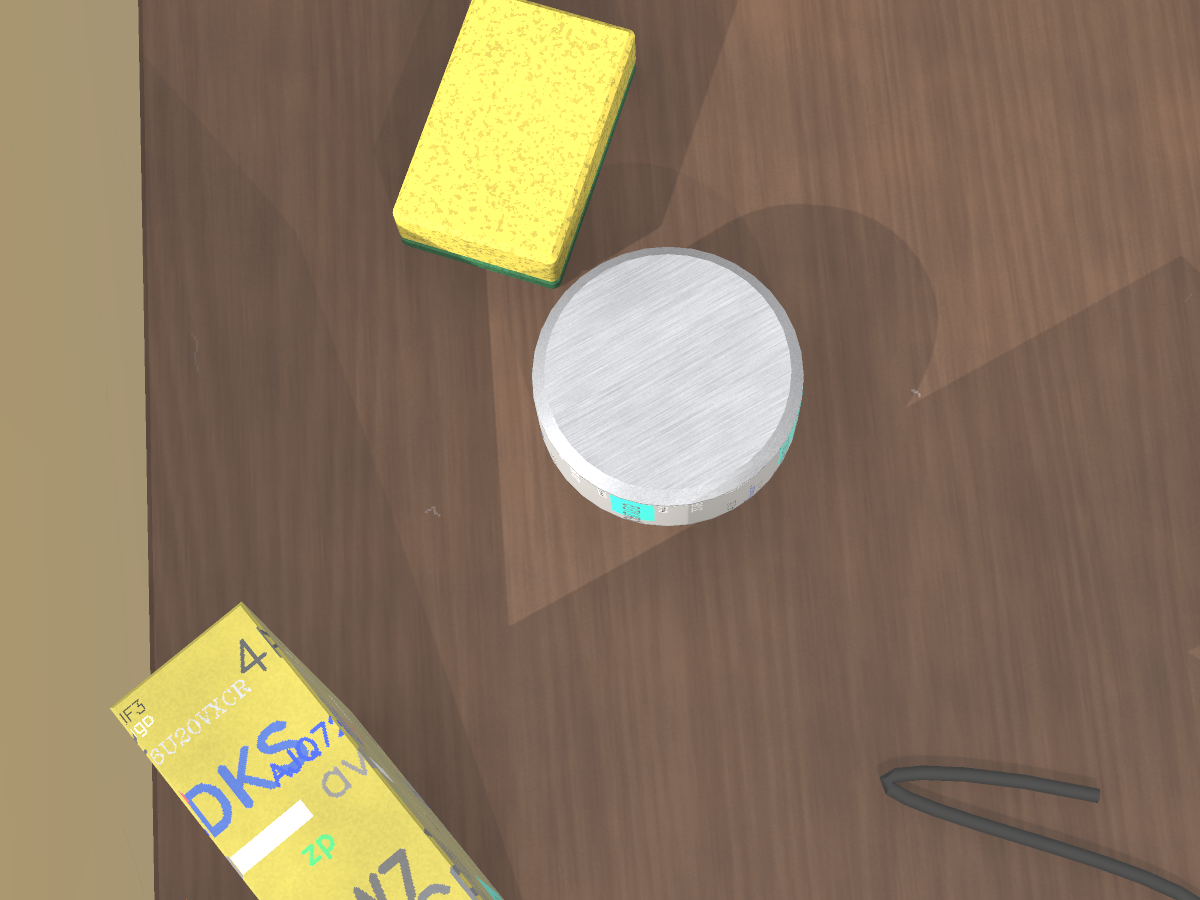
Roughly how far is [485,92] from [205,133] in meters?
0.102

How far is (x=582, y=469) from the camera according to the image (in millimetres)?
656

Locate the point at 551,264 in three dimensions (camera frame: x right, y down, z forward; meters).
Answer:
(-0.016, -0.060, 0.684)

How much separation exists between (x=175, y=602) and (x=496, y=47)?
0.688 ft

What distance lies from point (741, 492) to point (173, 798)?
0.663 feet

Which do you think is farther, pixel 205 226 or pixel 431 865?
pixel 205 226

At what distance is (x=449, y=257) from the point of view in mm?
709

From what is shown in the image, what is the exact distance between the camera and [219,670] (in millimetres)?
494

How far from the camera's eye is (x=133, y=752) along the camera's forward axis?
1.079 metres

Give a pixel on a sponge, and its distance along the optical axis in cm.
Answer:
(516,139), 69.3 cm

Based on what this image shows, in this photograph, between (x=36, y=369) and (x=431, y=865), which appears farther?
(x=36, y=369)

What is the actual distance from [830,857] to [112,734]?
0.494 m

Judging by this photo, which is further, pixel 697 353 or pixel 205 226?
pixel 205 226

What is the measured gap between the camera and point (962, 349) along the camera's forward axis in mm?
696

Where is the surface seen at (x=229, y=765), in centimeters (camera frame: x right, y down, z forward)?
(-8.5, 7.3, 48.8)

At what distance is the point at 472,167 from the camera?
2.266 ft

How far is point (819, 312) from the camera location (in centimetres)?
70.1

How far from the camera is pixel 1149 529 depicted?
2.225 ft
